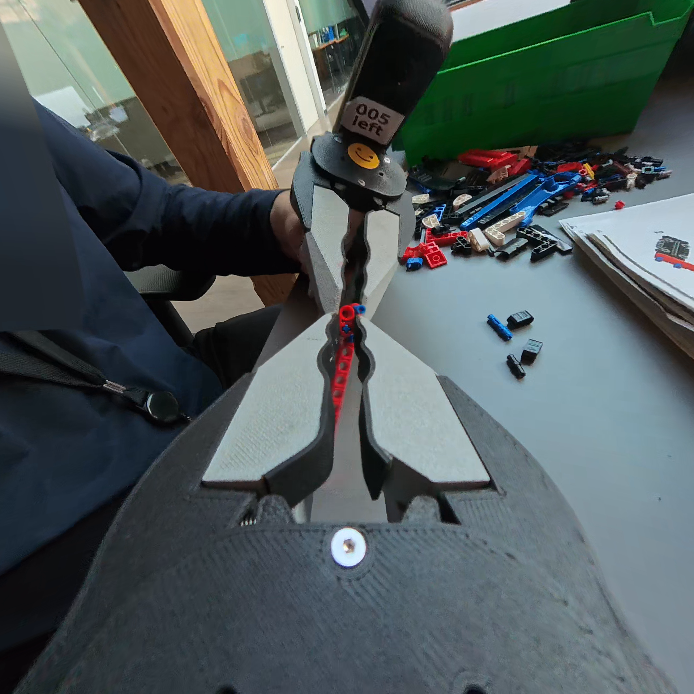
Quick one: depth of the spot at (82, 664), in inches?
Its depth is about 1.5 in.
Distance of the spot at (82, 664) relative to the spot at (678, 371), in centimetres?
Roughly 25.4 cm.
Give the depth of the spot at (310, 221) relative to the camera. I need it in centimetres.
18.0 cm.
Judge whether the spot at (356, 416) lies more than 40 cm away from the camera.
No.
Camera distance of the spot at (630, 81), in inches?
It's about 12.0 in away.
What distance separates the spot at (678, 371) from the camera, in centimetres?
Somewhere near 16.3 cm.
